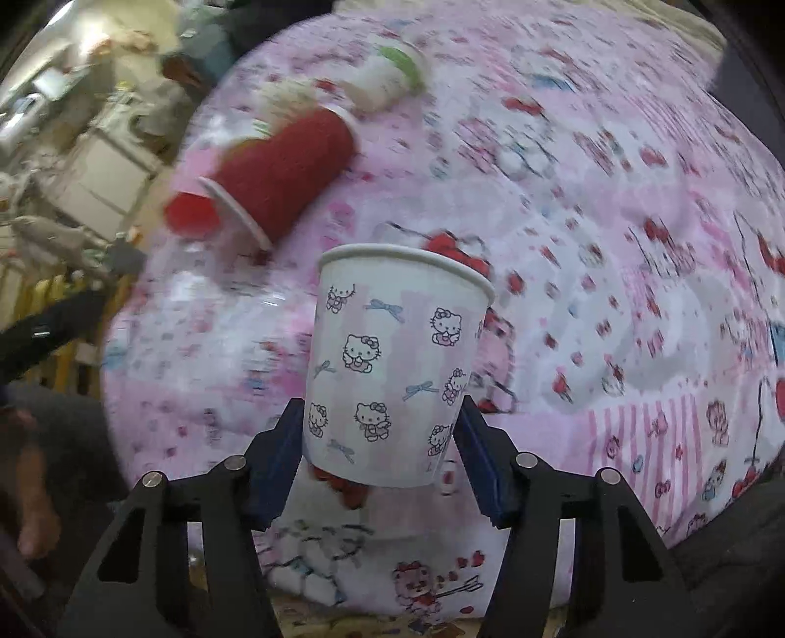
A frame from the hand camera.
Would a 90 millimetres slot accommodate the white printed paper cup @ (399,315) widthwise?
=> yep
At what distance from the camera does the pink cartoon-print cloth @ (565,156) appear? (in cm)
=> 19.1 centimetres
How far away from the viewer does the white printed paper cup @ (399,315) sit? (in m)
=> 0.080 metres
